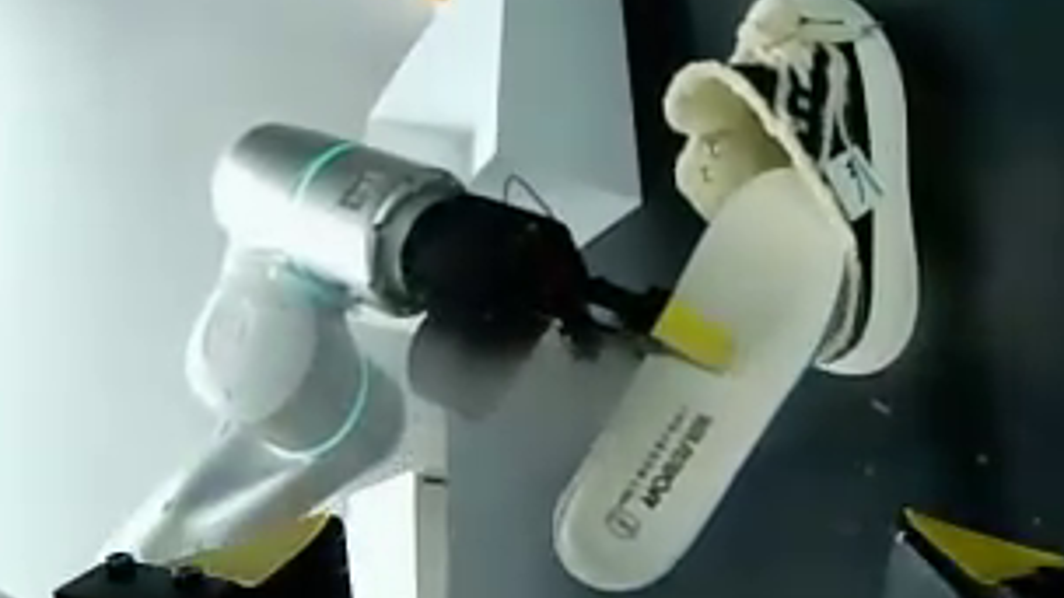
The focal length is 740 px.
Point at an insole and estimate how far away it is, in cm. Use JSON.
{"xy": [764, 278], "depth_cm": 36.2}
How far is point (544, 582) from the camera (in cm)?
62.5
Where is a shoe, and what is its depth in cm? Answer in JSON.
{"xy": [810, 103], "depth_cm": 39.3}
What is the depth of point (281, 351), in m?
0.42
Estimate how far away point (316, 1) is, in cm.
184.1
